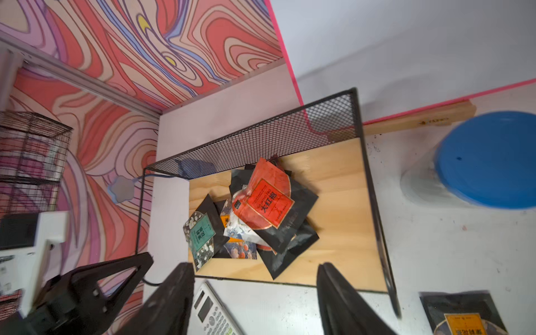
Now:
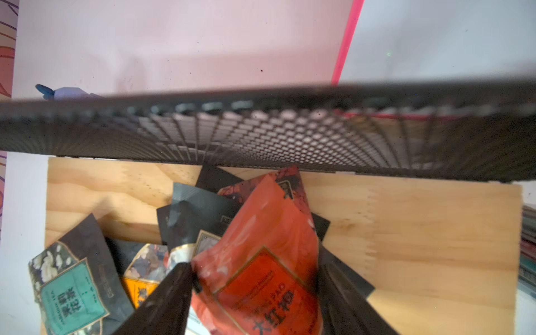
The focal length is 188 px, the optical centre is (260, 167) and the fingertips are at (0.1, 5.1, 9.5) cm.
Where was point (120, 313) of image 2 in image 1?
[219, 232]
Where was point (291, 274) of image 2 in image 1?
[272, 186]
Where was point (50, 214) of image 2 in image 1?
[190, 202]
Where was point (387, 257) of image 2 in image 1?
[317, 179]
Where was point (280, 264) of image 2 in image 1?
[268, 183]
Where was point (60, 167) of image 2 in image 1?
[193, 182]
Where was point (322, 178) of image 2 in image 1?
[288, 157]
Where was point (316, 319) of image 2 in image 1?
[287, 203]
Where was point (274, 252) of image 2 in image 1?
[265, 179]
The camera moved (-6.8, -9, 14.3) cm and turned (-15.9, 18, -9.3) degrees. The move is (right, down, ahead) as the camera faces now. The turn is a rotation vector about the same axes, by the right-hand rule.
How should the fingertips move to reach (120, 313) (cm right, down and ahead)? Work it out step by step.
Same point in image 1: (219, 232)
Lens distortion: small
Corrected for the turn = (219, 232) rotated by (15.9, -18, 9.3) degrees = (147, 169)
Disparity in y = 169 - 313 = -144 px
Pixels from centre = 169 - 167 = 2 px
Depth = (focal length * move down - pixels from centre * move ahead) / disparity = (188 * (-9) - 2 * 14.3) / (-144) = (-1692 - 28.6) / (-144) = -1720.6 / (-144) = 11.9 cm
Right of the camera: about -8.9 cm
Down from the camera: about 8.7 cm
From the fingertips = (right, down, depth) - fingertips = (-8.9, 8.7, 11.9) - (0.1, 5.1, 9.5) = (-9.0, 3.6, 2.4) cm
Would closing now pinch that exact spot? no
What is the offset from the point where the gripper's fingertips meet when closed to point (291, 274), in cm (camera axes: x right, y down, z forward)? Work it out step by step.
Same point in image 1: (272, 186)
Lens distortion: small
Corrected for the turn = (272, 186) rotated by (15.9, -18, 9.3) degrees = (213, 130)
Disparity in y = 130 - 274 = -144 px
Pixels from centre = 130 - 167 = -37 px
Depth = (focal length * move down - pixels from centre * move ahead) / disparity = (188 * (-9) - (-37) * 14.3) / (-144) = (-1692 - (-529.1)) / (-144) = -1162.9 / (-144) = 8.1 cm
Right of the camera: about 1.3 cm
Down from the camera: about 4.3 cm
From the fingertips = (right, down, depth) - fingertips = (1.3, 4.3, 8.1) - (0.1, 5.1, 9.5) = (1.2, -0.8, -1.4) cm
Would closing now pinch that exact spot? maybe
